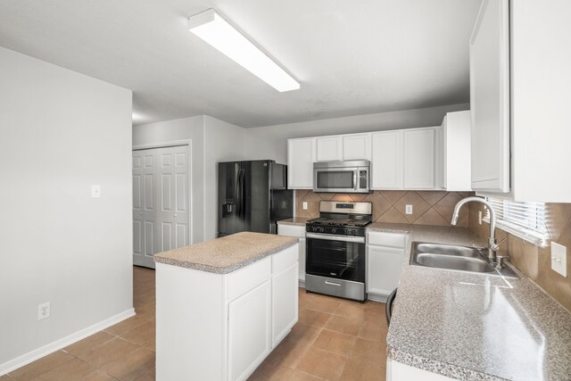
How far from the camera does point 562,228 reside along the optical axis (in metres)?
1.13

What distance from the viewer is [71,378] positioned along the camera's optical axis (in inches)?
77.1

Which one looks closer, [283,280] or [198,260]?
[198,260]

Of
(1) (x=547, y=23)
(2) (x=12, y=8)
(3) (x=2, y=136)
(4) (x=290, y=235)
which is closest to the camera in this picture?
(1) (x=547, y=23)

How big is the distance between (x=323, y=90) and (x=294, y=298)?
6.94 ft

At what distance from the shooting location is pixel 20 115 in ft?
6.98

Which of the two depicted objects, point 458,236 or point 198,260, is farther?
point 458,236

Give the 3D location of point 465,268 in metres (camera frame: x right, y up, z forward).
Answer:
(1.28, -0.55, 1.94)

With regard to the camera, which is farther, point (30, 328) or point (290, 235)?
point (290, 235)

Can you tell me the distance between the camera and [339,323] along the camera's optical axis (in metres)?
2.76

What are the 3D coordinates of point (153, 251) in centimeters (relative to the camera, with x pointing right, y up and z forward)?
(-216, -99, 446)

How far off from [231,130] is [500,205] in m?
3.62

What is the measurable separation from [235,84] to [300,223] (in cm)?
191

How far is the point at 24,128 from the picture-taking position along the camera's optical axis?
2.15m

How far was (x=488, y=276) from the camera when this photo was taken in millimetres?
1522

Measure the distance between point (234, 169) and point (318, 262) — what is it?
5.72 feet

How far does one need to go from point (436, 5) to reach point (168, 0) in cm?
151

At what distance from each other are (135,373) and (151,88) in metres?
2.59

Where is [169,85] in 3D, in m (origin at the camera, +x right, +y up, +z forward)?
(-1.18, 1.07, 2.76)

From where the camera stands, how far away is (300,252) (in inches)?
145

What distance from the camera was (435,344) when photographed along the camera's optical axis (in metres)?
0.85

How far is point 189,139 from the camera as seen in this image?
13.2 feet

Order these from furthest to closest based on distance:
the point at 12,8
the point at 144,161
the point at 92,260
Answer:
the point at 144,161, the point at 92,260, the point at 12,8
